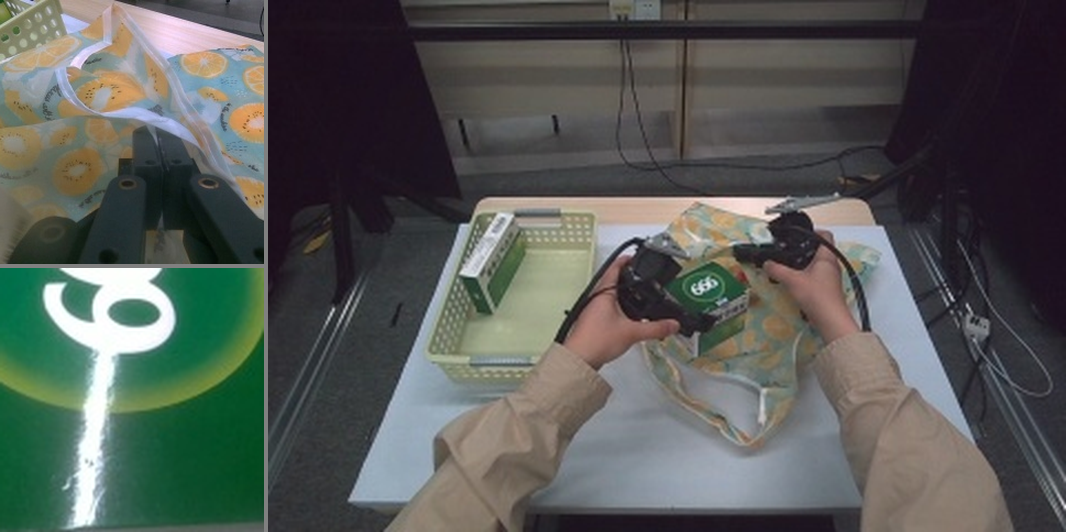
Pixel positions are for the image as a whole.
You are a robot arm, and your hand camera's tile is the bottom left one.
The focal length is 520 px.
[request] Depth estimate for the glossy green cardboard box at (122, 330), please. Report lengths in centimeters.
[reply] about 7.2 cm
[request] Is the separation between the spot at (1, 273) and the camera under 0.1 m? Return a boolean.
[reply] true
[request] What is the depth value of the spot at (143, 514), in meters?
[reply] about 0.063 m
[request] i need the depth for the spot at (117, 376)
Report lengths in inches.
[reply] about 2.7 in
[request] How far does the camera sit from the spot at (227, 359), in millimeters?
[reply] about 73 mm
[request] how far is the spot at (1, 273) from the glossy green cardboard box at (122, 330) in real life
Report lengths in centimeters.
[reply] about 2.0 cm
